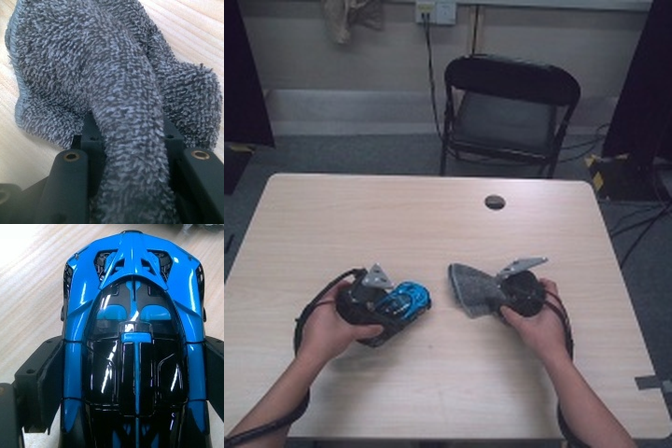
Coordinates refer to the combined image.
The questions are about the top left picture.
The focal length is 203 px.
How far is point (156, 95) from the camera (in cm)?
8.2
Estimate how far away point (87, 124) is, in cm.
8.5
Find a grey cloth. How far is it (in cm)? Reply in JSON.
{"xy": [103, 70], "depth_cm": 8.5}
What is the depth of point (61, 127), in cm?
9.5
